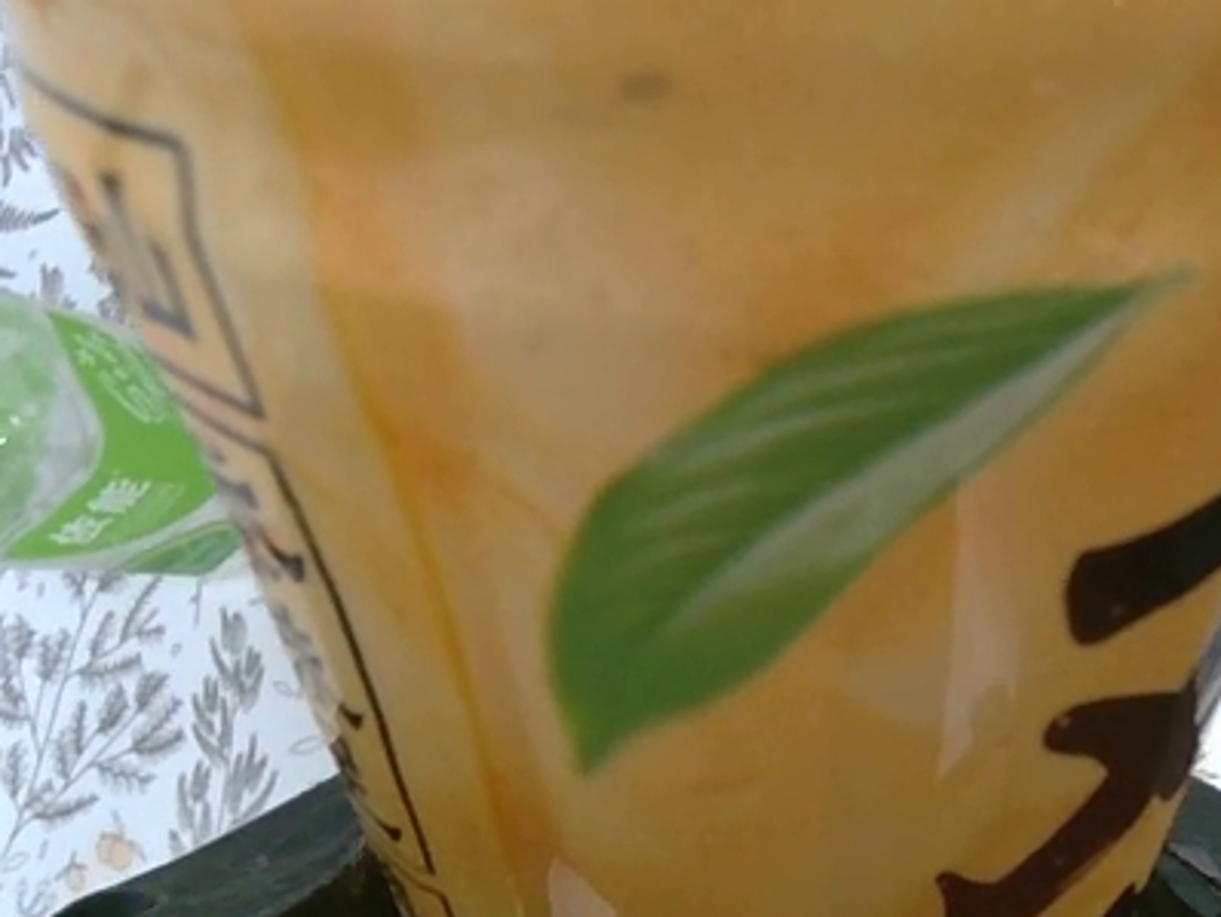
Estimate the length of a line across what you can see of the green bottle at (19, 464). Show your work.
Real size ≈ 6.3 cm
Opposite edges: (16, 565), (26, 299)
Size in pixels = sqrt((26 - 16)^2 + (565 - 299)^2) = 266 px
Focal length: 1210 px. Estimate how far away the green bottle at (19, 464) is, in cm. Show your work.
Depth = focal length * real size / size in pixels = 1210 * 6.3 / 266 = 28.7 cm
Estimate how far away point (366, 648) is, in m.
0.06
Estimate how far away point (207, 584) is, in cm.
38.3
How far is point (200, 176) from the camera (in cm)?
4.7
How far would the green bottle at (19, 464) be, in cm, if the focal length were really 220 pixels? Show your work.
Depth = focal length * real size / size in pixels = 220 * 6.3 / 266 = 5.2 cm
